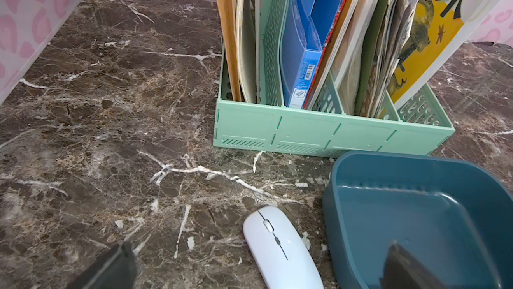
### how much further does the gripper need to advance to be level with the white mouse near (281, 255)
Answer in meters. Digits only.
0.121

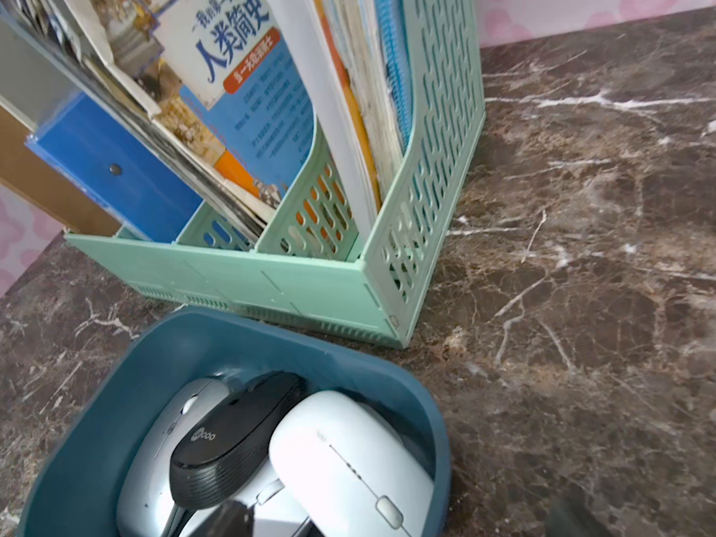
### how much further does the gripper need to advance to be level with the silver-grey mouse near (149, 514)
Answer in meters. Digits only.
0.095

